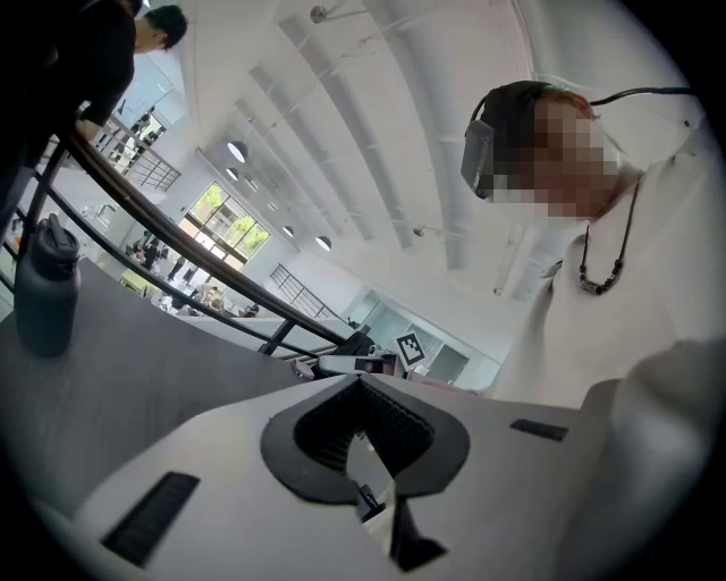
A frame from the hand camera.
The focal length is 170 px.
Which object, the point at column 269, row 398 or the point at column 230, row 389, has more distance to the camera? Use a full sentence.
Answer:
As for the point at column 269, row 398 and the point at column 230, row 389, the farther away is the point at column 230, row 389.
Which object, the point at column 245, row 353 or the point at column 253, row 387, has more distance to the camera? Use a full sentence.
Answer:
As for the point at column 245, row 353 and the point at column 253, row 387, the farther away is the point at column 245, row 353.
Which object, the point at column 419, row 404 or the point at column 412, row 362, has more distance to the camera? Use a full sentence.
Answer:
As for the point at column 419, row 404 and the point at column 412, row 362, the farther away is the point at column 412, row 362.
